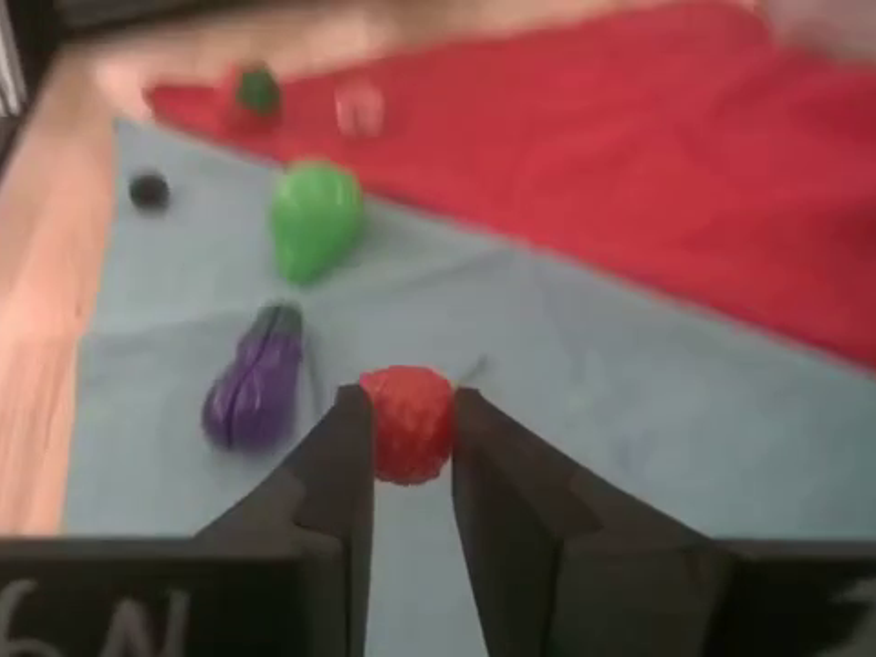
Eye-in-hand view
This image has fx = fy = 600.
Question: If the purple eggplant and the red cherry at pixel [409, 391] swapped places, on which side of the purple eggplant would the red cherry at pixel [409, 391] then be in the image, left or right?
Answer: Left.

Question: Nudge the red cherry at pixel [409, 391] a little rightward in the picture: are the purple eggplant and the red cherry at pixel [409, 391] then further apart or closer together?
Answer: Further apart.

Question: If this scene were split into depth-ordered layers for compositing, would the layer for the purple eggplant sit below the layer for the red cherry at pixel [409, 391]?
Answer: Yes.

